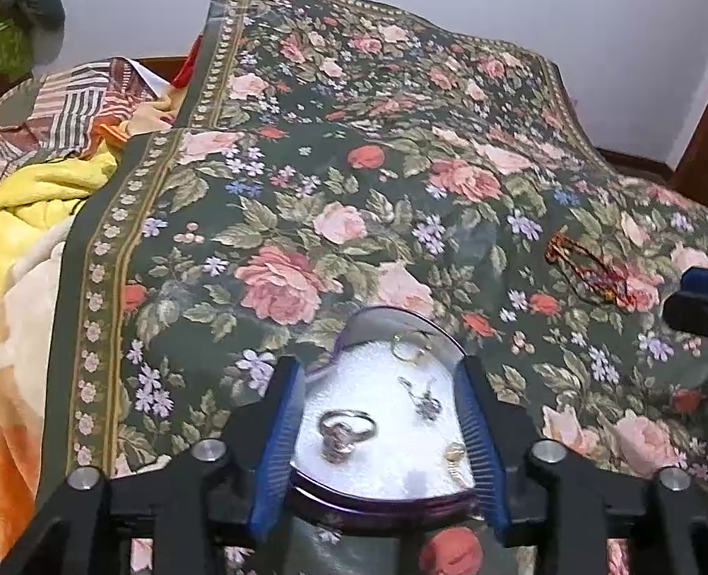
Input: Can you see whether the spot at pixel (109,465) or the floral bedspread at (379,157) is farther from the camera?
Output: The floral bedspread at (379,157)
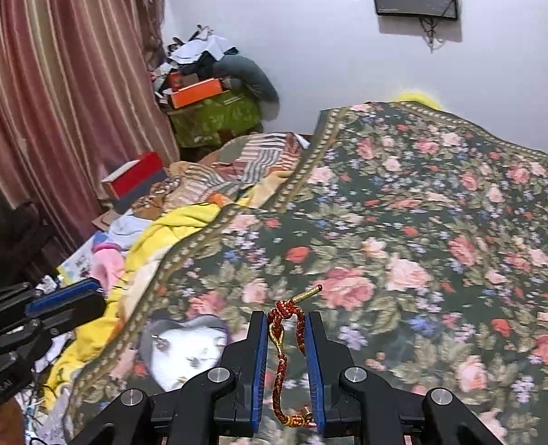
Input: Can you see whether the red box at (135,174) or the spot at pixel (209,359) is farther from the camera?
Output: The red box at (135,174)
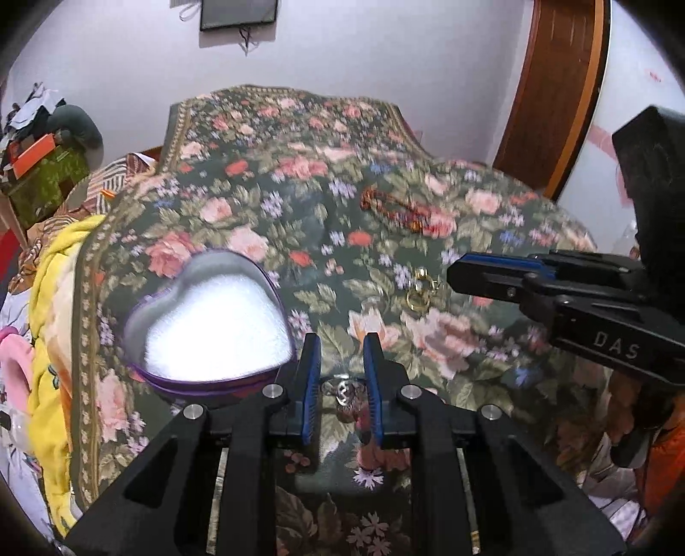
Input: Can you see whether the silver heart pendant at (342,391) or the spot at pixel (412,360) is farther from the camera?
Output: The spot at pixel (412,360)
